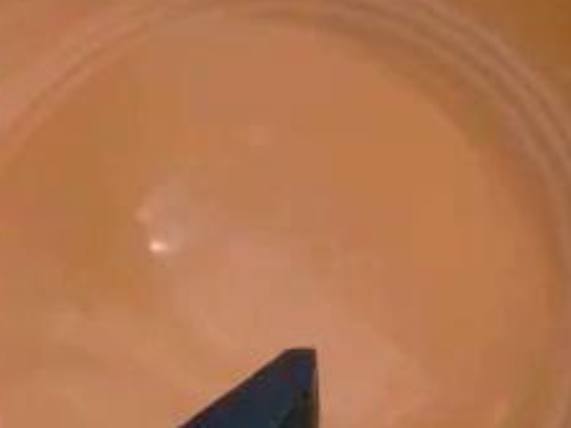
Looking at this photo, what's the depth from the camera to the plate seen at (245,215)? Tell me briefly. The camera is 244 mm from the plate seen at (245,215).
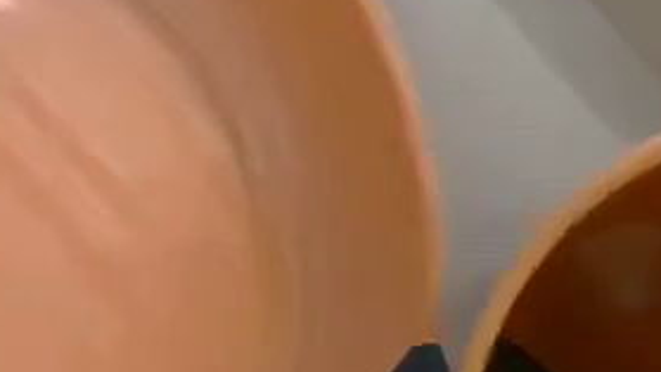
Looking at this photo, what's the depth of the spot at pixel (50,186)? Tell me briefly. The camera is 183 mm from the spot at pixel (50,186).
